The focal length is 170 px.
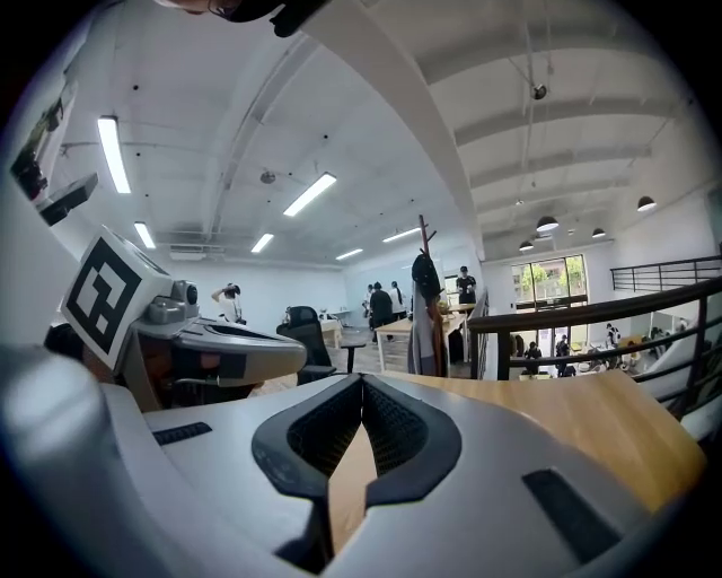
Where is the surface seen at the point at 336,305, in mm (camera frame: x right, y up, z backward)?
(-935, -541, -6049)

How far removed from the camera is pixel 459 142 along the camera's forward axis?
2.125 metres

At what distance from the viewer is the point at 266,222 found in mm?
3908

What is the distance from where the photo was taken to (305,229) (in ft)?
15.456

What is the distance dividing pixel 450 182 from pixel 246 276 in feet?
16.994

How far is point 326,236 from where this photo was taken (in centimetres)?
539.2

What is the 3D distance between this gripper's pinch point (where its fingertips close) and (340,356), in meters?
3.616

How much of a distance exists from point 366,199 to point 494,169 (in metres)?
3.073

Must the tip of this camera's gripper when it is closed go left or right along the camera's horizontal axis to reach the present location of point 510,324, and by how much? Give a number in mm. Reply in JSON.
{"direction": "right", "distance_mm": 687}

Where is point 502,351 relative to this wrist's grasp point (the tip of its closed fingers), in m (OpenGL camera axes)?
(0.675, -0.240, -0.544)

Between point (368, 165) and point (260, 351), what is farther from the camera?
point (368, 165)

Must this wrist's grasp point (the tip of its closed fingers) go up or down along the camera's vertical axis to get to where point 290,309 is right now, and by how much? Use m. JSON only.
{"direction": "down", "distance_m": 0.100}

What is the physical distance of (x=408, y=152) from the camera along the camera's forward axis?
243.6cm

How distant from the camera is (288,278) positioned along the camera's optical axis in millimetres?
5180

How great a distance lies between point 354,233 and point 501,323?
5338 millimetres

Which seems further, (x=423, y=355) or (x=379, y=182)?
(x=379, y=182)

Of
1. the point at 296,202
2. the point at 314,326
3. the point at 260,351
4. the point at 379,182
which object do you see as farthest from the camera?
the point at 379,182

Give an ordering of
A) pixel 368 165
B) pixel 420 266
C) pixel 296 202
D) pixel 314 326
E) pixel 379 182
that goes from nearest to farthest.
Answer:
pixel 420 266 → pixel 314 326 → pixel 296 202 → pixel 368 165 → pixel 379 182

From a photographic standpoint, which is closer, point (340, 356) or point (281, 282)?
point (340, 356)

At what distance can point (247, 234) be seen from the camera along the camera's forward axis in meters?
4.153

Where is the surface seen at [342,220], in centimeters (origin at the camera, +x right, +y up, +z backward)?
(-57.5, 197.4, -458.2)

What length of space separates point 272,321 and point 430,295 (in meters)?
4.866

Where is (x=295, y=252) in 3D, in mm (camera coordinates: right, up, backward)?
(-2244, 1264, -5336)

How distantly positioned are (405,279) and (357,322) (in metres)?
2.140

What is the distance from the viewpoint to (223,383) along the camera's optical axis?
91 millimetres

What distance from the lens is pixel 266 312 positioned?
4.603 m

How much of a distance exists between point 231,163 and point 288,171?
96.4cm
